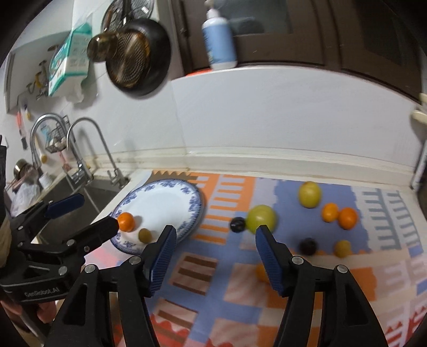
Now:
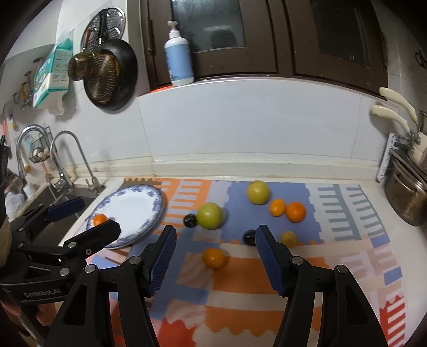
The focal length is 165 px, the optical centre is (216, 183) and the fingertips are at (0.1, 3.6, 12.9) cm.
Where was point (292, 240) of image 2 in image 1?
[347, 250]
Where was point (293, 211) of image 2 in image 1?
[347, 217]
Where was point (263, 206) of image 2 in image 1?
[314, 210]
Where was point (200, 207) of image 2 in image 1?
[251, 210]
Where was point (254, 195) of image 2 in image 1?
[306, 198]
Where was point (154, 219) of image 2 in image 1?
[192, 222]
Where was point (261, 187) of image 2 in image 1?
[314, 189]
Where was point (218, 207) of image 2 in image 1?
[272, 210]
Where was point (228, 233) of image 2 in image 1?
[280, 240]
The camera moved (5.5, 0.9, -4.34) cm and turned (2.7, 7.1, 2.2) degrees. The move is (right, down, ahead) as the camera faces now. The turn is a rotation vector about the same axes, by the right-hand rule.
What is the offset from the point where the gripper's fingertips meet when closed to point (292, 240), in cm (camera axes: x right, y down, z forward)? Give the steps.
Same point in image 1: (347, 250)
Lens distortion: too large to triangulate
Estimated depth ≈ 23.4 cm
Right of the camera ≈ 12.3 cm
Down from the camera ≈ 9.2 cm
From the fingertips = (right, down, depth) - fingertips = (12.3, 9.2, 23.4) - (0.1, 3.6, 12.9) = (12.2, 5.6, 10.5) cm
Between the fingers? no
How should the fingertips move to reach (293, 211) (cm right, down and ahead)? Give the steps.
Same point in image 1: (347, 217)
Lens distortion: too large to triangulate
Estimated depth ≈ 27.3 cm
Right of the camera ≈ 14.1 cm
Down from the camera ≈ 5.0 cm
From the fingertips = (right, down, depth) - fingertips = (14.1, 5.0, 27.3) - (0.1, 3.6, 12.9) = (14.0, 1.4, 14.4) cm
Between the fingers? no
